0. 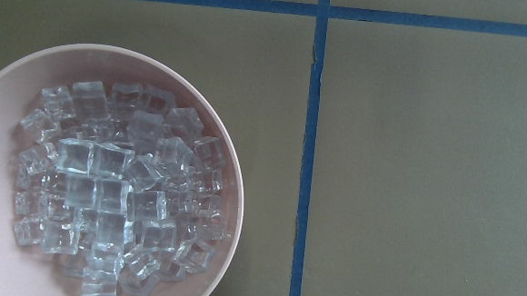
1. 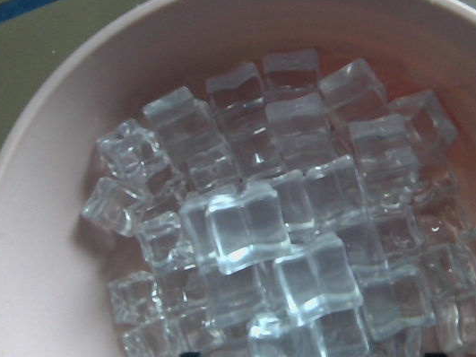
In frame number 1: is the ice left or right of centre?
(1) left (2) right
2

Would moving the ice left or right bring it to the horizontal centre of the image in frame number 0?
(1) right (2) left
1

